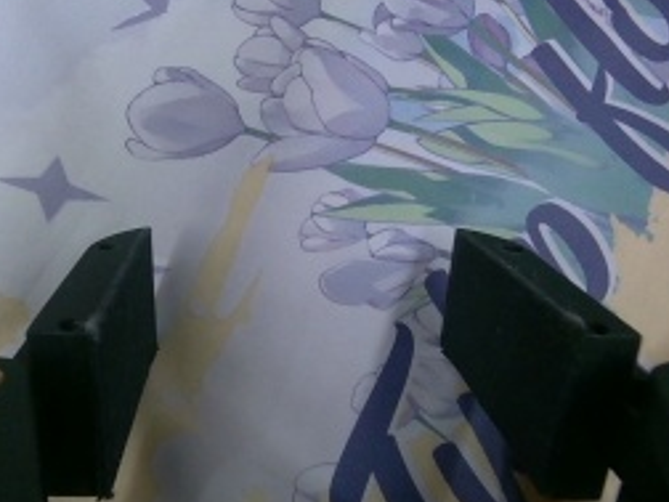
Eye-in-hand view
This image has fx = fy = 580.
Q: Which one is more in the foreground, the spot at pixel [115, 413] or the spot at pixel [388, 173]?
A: the spot at pixel [115, 413]
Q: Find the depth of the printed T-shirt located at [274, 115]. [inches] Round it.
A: around 5 inches
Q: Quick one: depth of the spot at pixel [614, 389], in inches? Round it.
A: around 3 inches
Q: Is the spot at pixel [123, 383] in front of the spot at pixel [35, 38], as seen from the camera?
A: yep
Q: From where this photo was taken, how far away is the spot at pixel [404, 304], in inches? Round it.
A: around 4 inches
